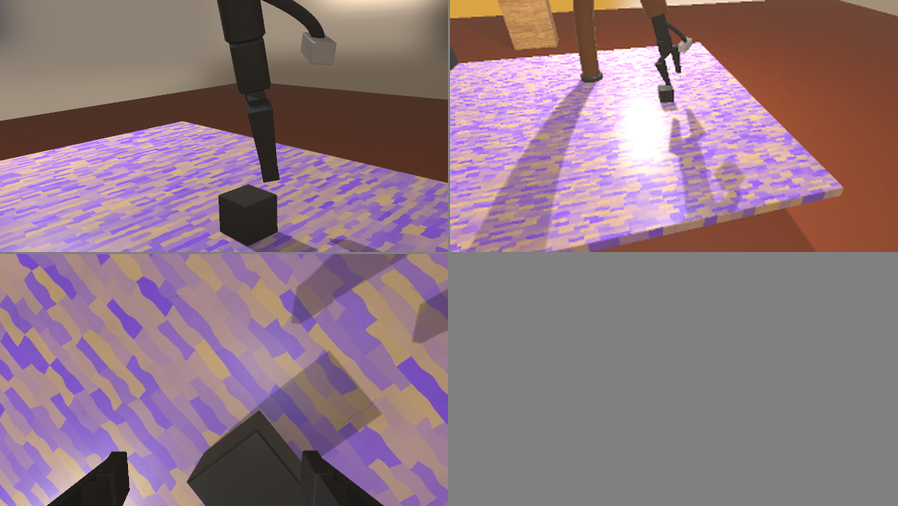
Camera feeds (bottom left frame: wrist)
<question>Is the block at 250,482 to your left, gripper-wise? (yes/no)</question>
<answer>No</answer>
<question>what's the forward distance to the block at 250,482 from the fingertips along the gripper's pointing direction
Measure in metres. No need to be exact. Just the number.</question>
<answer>0.03</answer>
